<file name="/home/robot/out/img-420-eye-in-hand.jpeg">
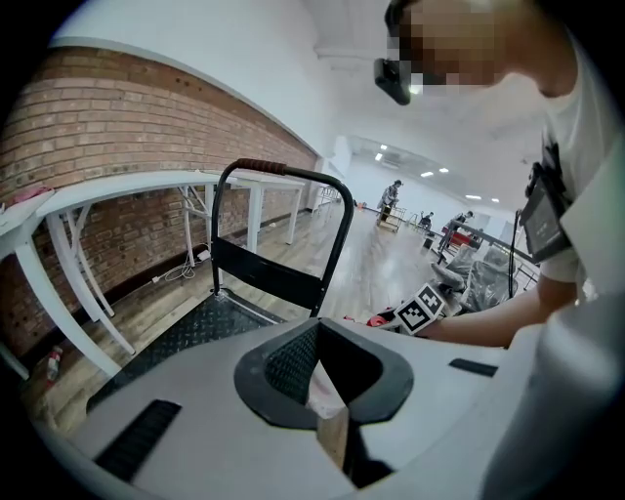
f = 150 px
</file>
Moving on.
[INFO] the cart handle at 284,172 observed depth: 41 cm
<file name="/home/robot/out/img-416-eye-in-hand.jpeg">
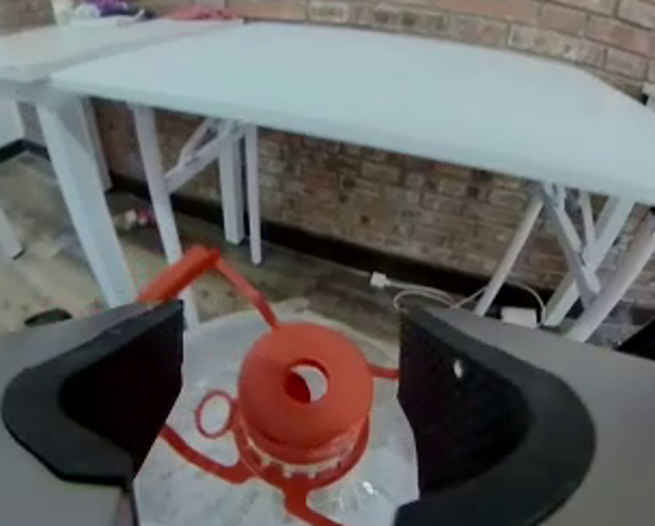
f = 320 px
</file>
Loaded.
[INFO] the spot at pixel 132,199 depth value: 127 cm
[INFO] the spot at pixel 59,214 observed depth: 112 cm
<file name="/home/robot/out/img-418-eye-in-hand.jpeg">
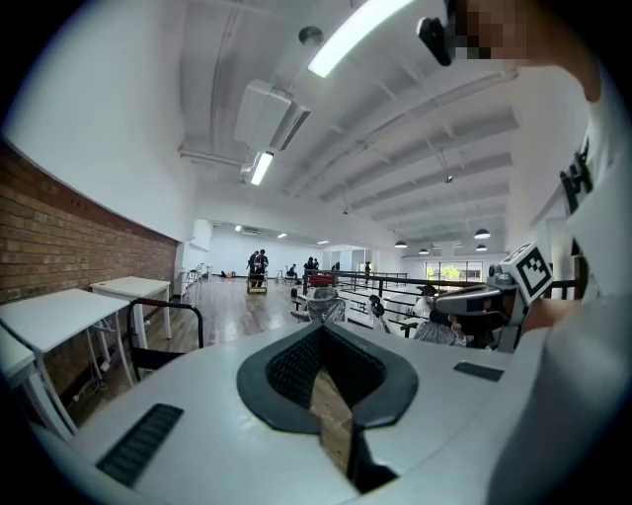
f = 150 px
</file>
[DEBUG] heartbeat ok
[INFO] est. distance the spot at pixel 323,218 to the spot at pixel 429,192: 352 cm
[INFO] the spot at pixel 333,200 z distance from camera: 481 cm
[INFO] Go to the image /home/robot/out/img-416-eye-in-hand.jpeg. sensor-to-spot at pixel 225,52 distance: 36 cm
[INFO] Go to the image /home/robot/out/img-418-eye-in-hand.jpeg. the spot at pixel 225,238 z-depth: 553 cm
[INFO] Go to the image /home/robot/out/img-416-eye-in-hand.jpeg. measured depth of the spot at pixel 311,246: 113 cm
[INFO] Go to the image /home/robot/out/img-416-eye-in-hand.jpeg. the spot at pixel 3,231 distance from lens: 85 cm
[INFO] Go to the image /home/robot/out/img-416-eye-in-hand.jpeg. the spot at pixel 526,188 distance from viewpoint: 79 cm
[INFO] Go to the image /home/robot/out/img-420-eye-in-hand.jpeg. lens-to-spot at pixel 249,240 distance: 104 cm
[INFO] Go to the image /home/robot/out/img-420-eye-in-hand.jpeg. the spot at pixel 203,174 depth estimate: 66 cm
